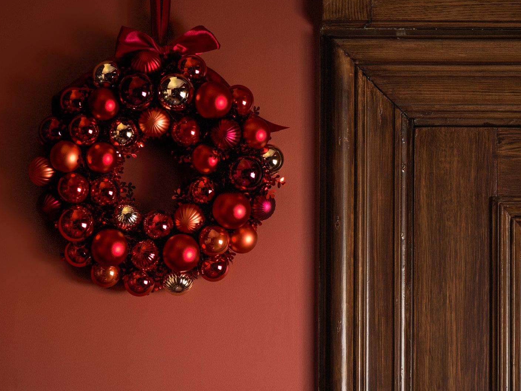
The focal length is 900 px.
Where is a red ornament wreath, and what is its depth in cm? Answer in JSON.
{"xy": [190, 139], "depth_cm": 128.5}
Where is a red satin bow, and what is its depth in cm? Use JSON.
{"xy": [179, 45], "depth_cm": 129.5}
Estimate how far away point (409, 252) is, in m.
1.38
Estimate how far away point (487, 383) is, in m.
1.38
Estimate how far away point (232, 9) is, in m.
1.34
